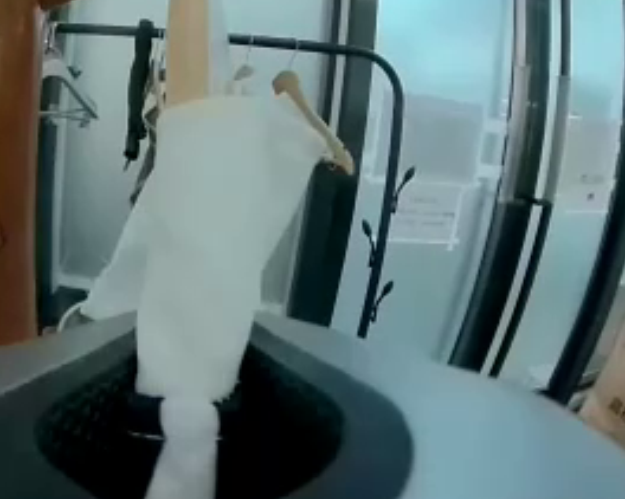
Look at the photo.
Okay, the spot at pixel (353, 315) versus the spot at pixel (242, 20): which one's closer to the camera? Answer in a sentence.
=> The nearer one is the spot at pixel (242, 20).
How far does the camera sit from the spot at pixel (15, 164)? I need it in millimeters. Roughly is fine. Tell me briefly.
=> Around 108 mm.
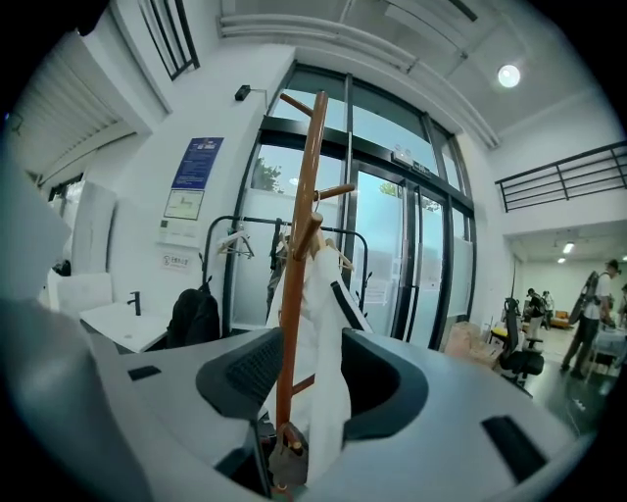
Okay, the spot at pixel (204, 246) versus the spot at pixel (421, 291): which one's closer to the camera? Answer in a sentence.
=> The nearer one is the spot at pixel (204, 246).
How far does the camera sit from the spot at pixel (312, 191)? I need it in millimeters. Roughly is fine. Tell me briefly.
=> Around 244 mm.
